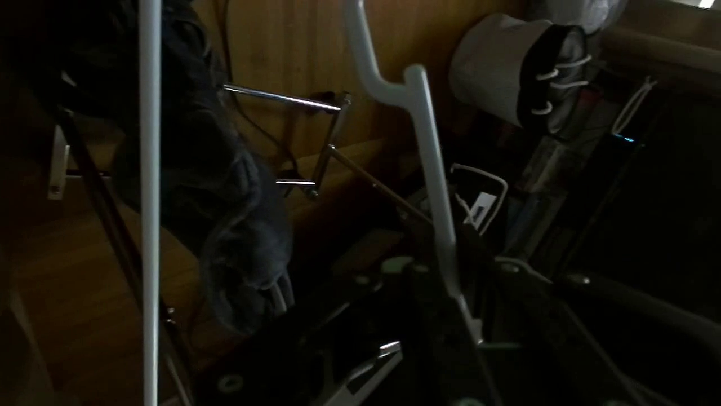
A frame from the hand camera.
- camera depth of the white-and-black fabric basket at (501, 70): 156.7 cm.
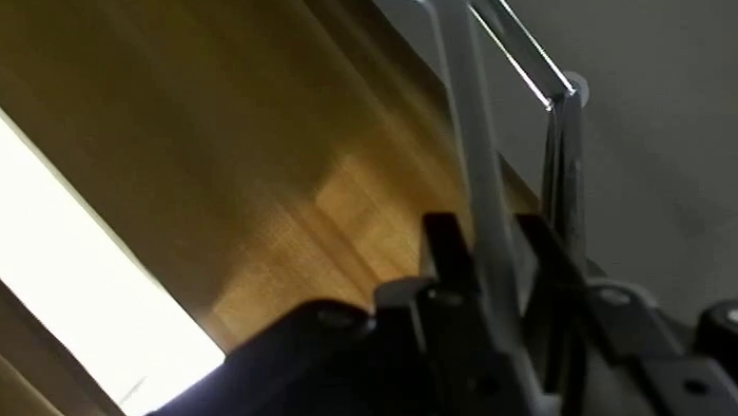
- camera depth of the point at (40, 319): 111.4 cm.
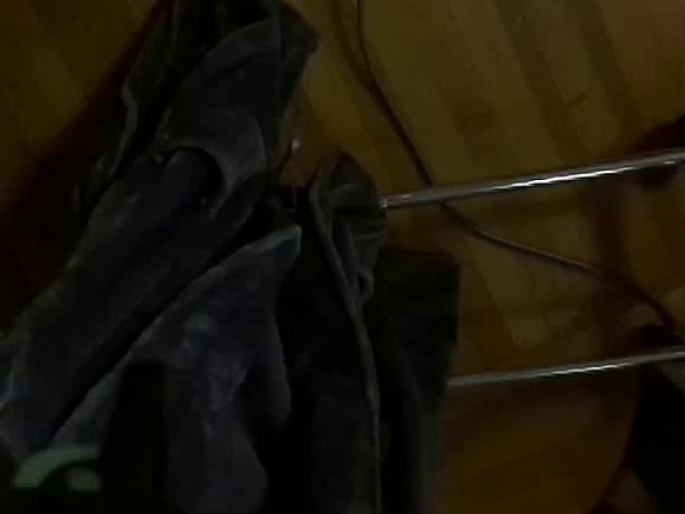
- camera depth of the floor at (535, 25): 114.3 cm.
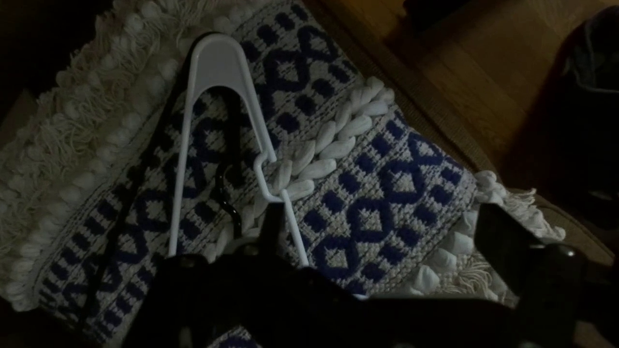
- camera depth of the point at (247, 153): 29.1 cm.
